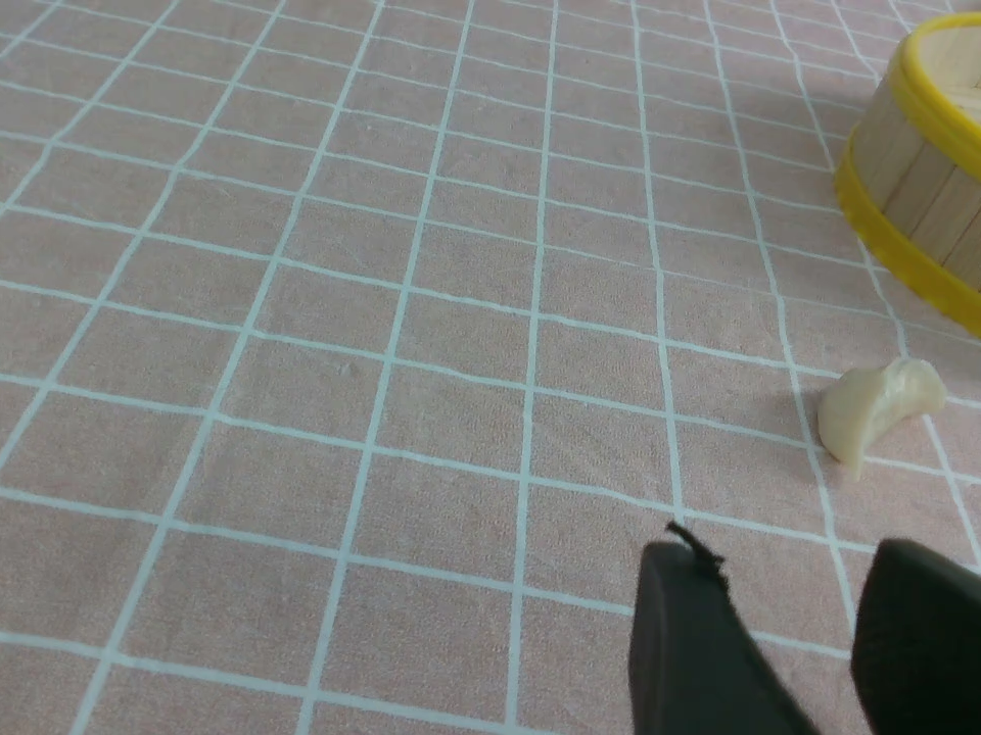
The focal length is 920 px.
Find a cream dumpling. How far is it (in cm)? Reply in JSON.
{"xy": [877, 407], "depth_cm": 31.6}
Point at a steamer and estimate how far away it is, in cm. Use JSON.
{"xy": [943, 205], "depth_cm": 37.9}
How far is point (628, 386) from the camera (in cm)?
32.3
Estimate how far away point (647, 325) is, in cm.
35.2
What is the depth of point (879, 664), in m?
0.108
